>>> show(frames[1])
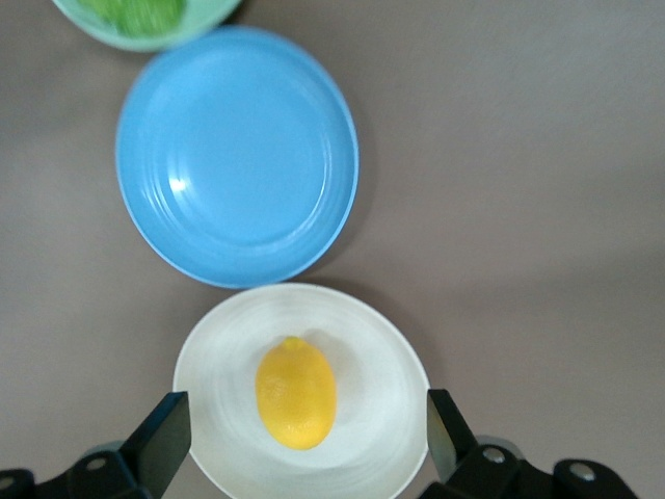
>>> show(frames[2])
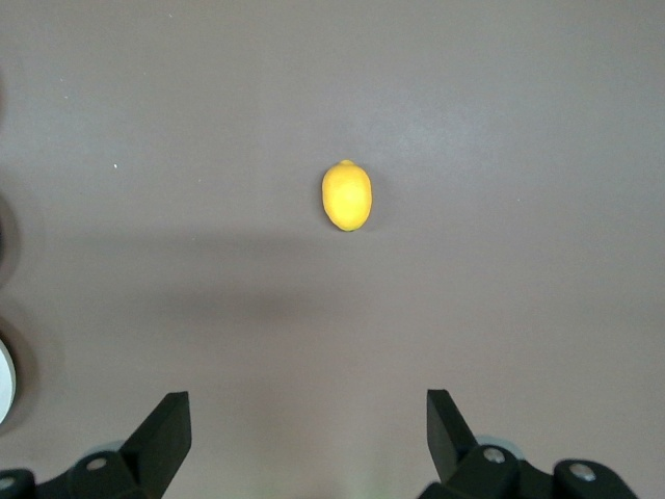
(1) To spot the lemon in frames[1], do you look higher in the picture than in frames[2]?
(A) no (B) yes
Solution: A
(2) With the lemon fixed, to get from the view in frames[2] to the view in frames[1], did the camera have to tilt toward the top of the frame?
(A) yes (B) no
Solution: A
